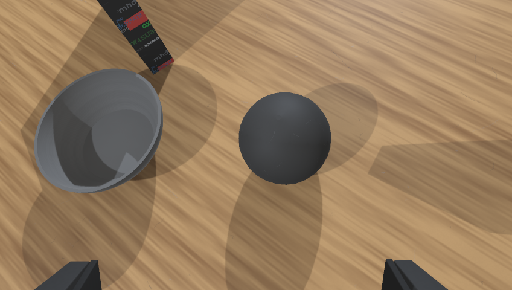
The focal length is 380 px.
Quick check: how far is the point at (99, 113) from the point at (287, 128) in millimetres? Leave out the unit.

163

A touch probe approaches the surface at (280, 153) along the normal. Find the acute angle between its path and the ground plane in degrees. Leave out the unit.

50

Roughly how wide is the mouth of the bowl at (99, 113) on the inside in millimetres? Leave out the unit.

88

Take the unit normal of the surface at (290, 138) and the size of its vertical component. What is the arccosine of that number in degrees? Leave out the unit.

25

